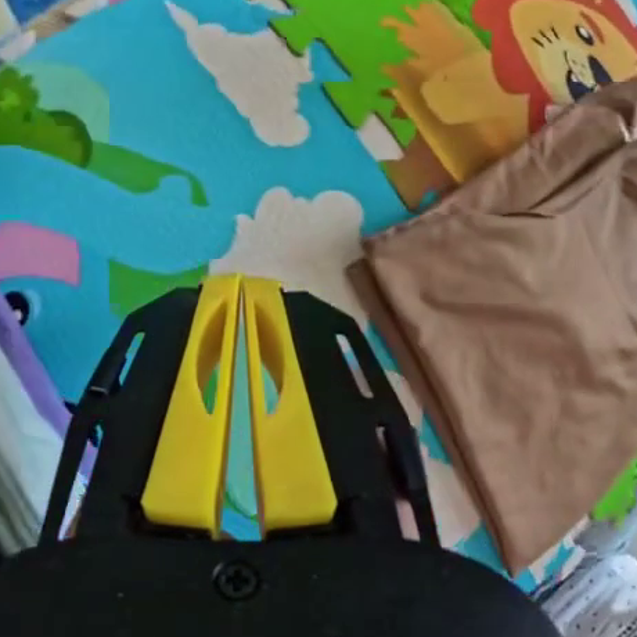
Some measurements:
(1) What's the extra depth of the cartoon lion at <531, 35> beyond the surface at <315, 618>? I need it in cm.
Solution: 33.2 centimetres
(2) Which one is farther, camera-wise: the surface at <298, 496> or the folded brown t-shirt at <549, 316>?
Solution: The folded brown t-shirt at <549, 316>
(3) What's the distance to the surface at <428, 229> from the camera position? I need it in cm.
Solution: 31.9 centimetres
